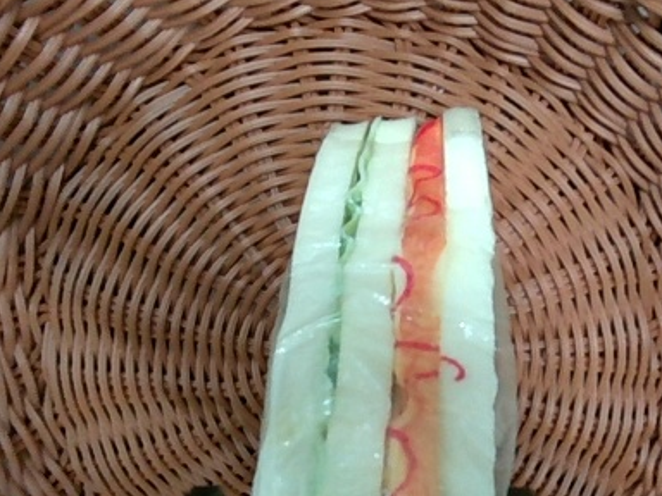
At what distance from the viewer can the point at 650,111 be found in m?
0.19

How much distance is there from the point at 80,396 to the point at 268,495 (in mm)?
133

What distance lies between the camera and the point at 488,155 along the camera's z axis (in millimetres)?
215

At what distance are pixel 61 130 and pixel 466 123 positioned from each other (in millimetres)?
129

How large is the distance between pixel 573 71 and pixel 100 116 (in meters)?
0.15

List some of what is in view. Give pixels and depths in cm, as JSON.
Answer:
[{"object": "sandwich", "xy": [378, 429], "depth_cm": 13.4}]

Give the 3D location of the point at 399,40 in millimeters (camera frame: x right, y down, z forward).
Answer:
(22, -66, 218)

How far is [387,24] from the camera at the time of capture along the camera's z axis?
0.22 m

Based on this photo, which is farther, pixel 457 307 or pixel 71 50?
pixel 71 50

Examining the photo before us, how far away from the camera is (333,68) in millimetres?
219

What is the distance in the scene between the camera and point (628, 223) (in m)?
0.21

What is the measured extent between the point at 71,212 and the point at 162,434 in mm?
82

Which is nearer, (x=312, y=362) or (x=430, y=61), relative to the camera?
(x=312, y=362)

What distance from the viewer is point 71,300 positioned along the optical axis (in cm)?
23.9

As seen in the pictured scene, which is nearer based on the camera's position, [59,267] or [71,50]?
[71,50]

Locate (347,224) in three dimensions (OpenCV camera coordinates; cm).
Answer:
(0.5, -0.6, 17.3)

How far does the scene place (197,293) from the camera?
235mm

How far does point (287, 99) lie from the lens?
22.2 cm
